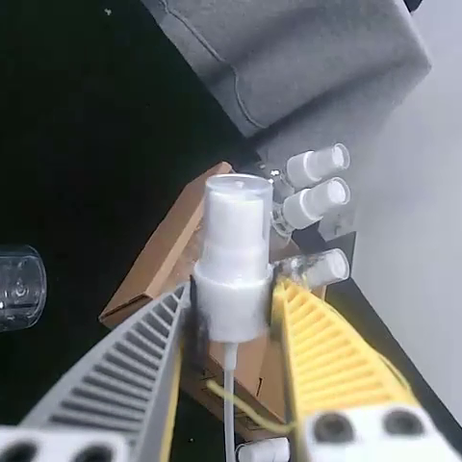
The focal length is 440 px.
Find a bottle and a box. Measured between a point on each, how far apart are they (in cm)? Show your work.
Bottle: pixel (305, 207), depth ≈ 27.8 cm
Box: pixel (165, 264), depth ≈ 26.8 cm
Difference in the image plane ≈ 9.4 cm
Depth difference = 27.8 - 26.8 = 1.0 cm
Total distance = sqrt(difference in the image plane^2 + depth difference^2) = sqrt(9.4^2 + 1.0^2) = 9.5 cm
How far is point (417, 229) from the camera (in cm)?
120.8
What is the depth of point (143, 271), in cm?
28.2
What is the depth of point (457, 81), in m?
1.31
